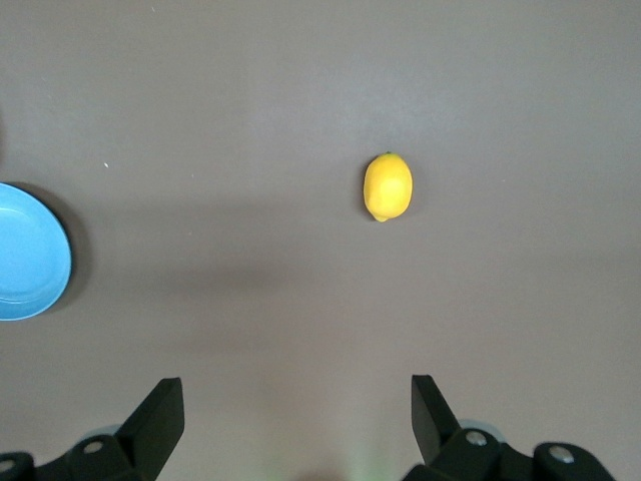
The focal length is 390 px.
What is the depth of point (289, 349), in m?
0.605
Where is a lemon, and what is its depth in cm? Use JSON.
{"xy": [388, 175], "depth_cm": 49.0}
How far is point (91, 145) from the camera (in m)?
0.524
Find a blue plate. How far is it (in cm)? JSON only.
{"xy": [34, 245], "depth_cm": 54.4}
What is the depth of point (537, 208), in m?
0.565
